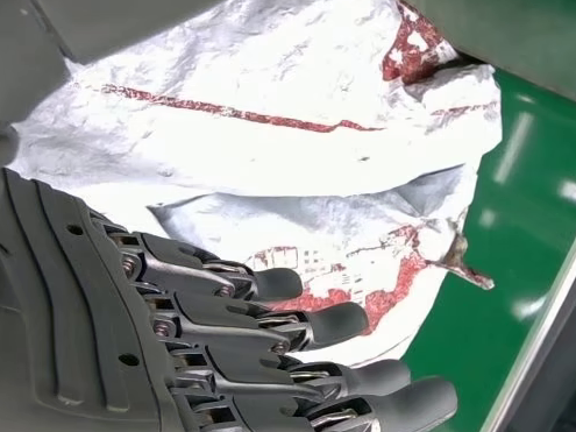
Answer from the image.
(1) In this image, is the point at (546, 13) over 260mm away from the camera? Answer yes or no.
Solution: Yes.
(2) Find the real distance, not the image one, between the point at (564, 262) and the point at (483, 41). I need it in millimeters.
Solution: 568
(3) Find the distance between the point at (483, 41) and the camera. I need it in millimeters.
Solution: 308
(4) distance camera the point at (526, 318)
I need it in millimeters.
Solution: 781
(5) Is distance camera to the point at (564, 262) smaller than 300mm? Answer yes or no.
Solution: No.
